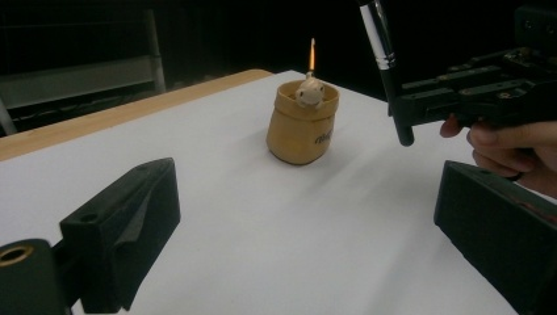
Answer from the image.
distance from camera to the spot at pixel (242,184)? Give it in centimetres.
Answer:
30.5 cm
Compared to the spot at pixel (55,179), how much farther from the lens is the spot at pixel (45,71)? Give it in centimetres.
Answer:
103.6 cm
What's the z-distance of the spot at pixel (348,225) from the camera? Give it in centimetres.
Answer:
27.0 cm
For this image, determine the depth of the spot at pixel (208,53). Give it in centimetres.
Answer:
181.2 cm
Give me the range from the camera to the spot at pixel (120,223). Give it in centimetres.
Answer:
6.0 cm
